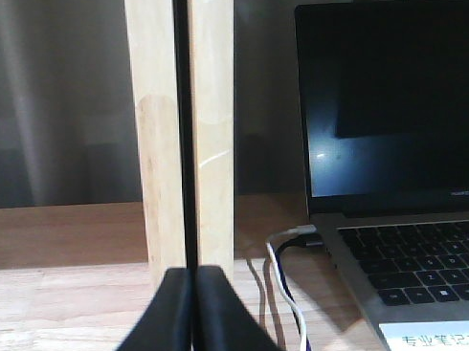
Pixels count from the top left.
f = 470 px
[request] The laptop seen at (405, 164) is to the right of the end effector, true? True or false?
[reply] true
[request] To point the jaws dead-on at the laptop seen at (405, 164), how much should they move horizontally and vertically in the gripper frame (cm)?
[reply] 21.3 cm right and 8.6 cm down.
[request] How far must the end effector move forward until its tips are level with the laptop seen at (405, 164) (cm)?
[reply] Roughly 33.3 cm.
